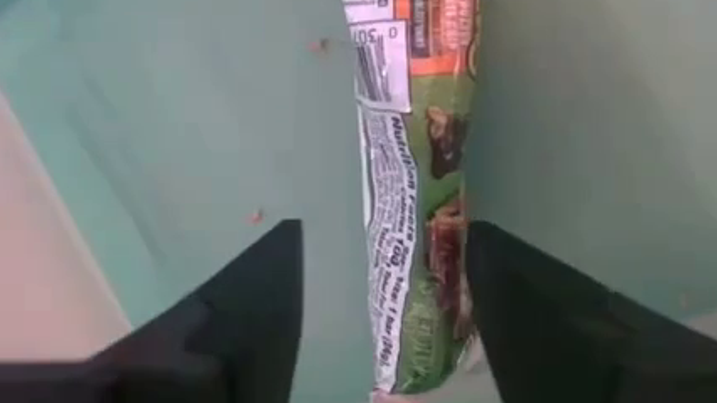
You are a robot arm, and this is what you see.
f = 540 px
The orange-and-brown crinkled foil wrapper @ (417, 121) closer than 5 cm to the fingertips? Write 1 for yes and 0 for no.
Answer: 1
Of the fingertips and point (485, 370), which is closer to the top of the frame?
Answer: the fingertips
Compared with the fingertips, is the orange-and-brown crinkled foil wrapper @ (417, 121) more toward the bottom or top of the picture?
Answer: top
